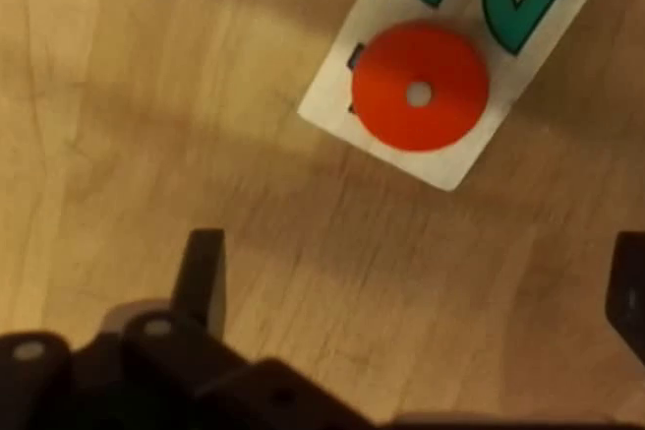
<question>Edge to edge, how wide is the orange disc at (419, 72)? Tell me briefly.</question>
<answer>Measured across, the orange disc at (419, 72) comes to 3.7 centimetres.</answer>
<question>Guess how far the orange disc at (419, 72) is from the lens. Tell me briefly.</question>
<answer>Measured from the camera, the orange disc at (419, 72) is 19.4 centimetres away.</answer>
